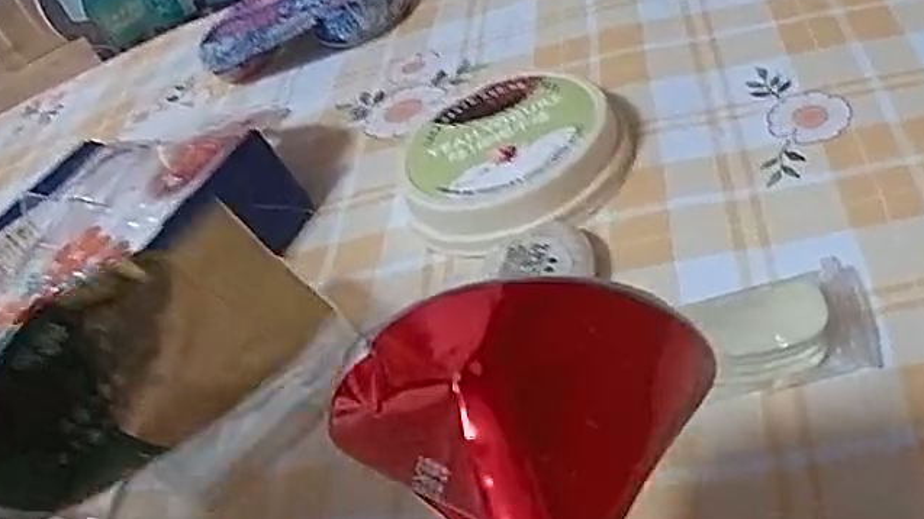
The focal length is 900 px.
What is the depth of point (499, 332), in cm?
10.1
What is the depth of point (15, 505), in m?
0.17
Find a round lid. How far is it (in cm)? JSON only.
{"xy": [527, 150], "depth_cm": 30.5}
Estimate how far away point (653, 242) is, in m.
0.28
